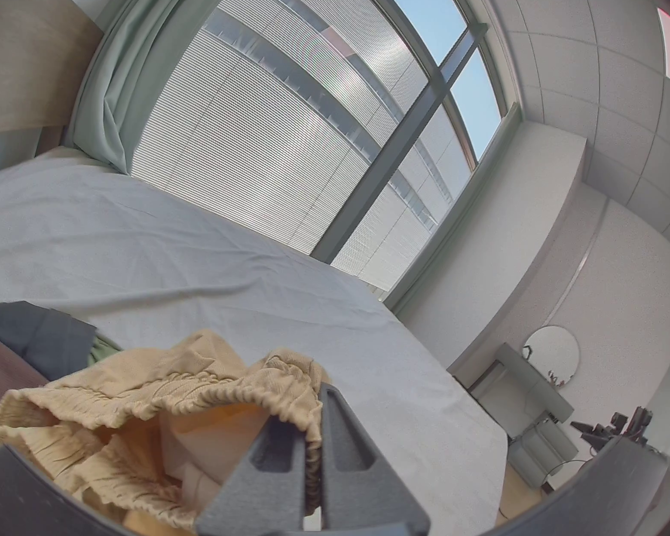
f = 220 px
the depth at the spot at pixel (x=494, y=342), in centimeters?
The depth is 217.0 centimeters.

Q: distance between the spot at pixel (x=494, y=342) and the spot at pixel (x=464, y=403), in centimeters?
Just about 180.7 centimeters.

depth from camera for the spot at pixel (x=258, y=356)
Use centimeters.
It's roughly 39.5 centimeters from the lens.

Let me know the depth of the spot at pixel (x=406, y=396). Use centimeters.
Looks like 60.9 centimeters.

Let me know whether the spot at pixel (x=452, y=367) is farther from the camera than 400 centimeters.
no

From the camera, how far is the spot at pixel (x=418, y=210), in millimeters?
It's about 1874 millimeters away.

